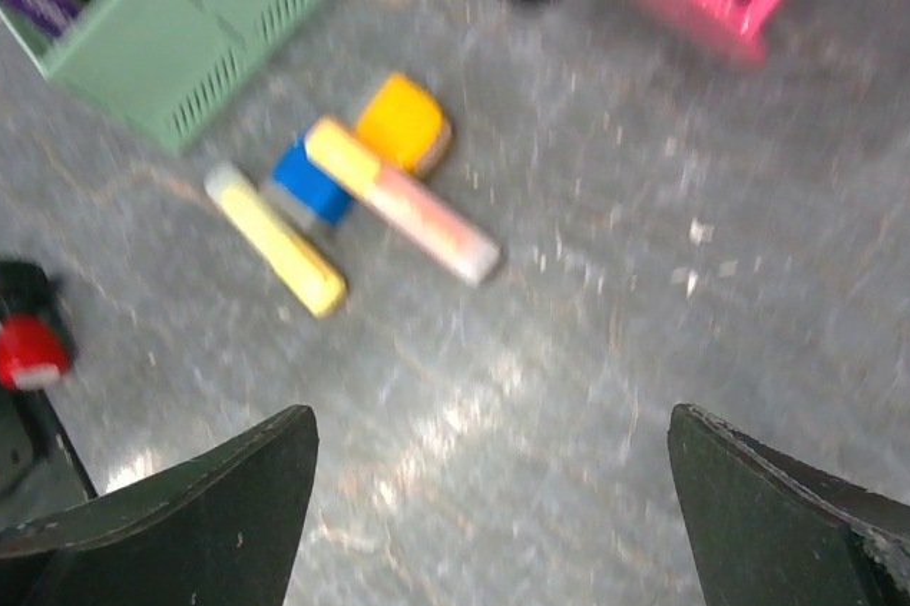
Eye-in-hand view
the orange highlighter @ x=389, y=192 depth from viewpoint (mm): 313
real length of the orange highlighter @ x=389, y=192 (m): 0.119
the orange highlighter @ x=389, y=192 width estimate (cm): 2.5
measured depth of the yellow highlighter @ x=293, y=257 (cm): 33.5
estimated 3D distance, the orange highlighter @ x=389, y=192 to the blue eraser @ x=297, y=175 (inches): 2.4
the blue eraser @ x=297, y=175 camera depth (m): 0.337
